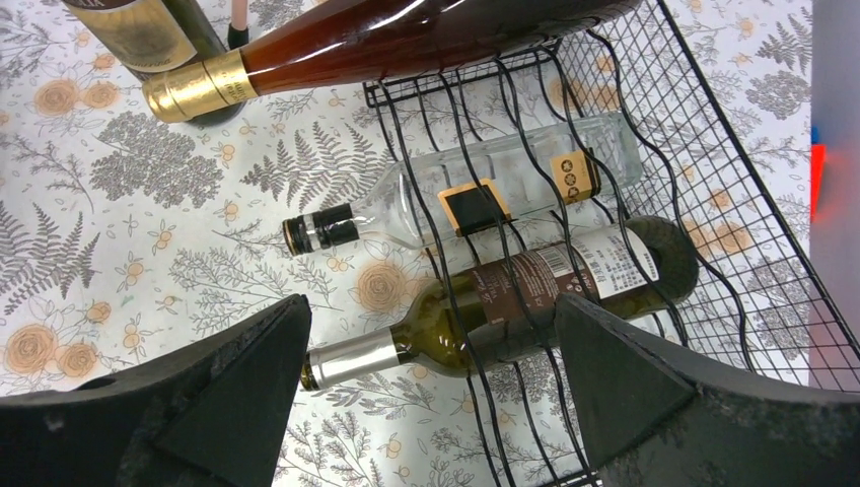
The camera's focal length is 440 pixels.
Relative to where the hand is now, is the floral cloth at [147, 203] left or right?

left

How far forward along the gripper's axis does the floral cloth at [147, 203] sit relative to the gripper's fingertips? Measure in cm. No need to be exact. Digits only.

20

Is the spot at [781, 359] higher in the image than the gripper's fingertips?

no

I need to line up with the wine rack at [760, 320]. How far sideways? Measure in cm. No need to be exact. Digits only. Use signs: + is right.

+29

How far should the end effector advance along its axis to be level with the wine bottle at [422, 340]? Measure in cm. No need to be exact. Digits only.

6

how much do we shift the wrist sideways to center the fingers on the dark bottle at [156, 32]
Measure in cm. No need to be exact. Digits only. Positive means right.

-19

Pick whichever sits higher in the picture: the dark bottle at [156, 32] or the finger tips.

the dark bottle at [156, 32]

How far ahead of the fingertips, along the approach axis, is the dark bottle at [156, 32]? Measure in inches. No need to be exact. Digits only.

9

